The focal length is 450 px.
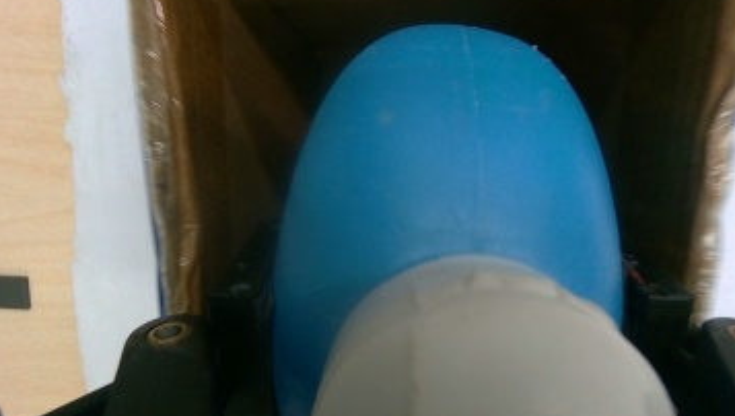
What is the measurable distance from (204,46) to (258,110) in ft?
0.069

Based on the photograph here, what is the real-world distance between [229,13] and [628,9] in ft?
0.304

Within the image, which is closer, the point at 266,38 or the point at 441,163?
the point at 441,163

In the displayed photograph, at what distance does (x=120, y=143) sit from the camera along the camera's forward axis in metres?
0.249

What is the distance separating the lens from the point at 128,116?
0.812ft

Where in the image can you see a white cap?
(493, 371)

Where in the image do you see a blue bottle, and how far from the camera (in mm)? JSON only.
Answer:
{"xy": [456, 206], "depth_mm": 70}

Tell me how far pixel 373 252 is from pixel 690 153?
0.195ft

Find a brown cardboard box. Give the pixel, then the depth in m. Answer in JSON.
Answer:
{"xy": [182, 176], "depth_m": 0.083}

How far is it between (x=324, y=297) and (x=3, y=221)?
291 mm

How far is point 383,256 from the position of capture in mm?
69

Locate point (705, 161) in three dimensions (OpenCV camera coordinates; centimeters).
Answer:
(5.2, -0.7, 6.6)

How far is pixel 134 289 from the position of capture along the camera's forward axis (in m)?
0.262

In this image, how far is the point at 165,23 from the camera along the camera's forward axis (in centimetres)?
7.6

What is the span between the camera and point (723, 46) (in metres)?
0.072

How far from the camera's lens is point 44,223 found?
27.1cm

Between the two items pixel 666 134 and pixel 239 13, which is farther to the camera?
pixel 239 13

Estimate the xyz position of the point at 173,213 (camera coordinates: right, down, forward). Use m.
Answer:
(-0.035, 0.001, 0.082)

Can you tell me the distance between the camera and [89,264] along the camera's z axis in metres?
0.260

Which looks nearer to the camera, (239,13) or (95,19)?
(239,13)
